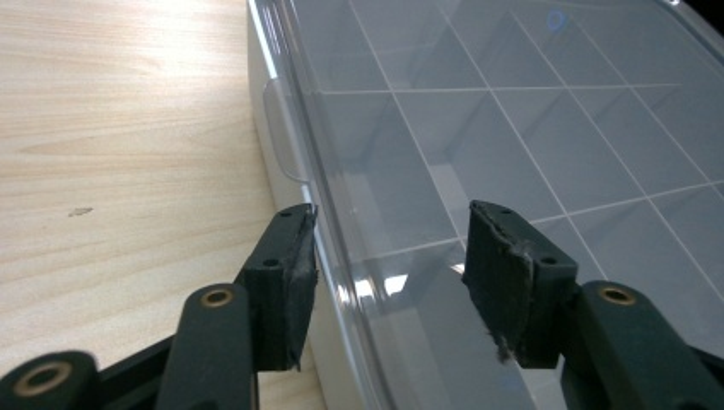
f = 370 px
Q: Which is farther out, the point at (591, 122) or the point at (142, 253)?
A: the point at (591, 122)
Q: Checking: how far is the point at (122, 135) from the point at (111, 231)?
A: 0.055 m
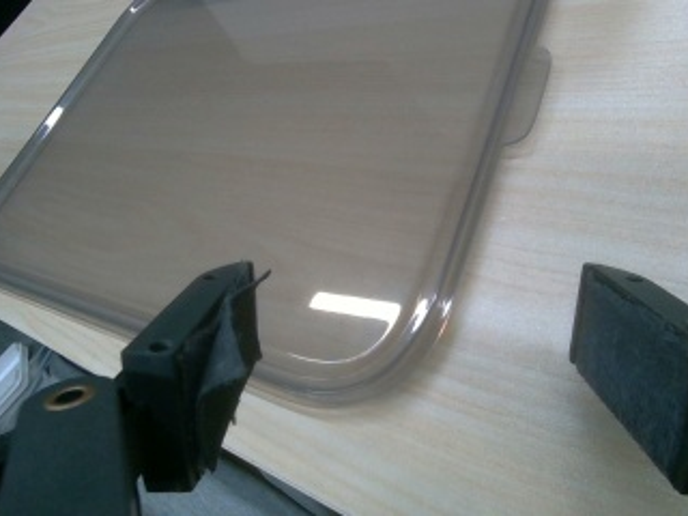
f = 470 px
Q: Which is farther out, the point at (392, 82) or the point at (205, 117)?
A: the point at (205, 117)
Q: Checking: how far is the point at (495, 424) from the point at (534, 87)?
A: 0.118 m
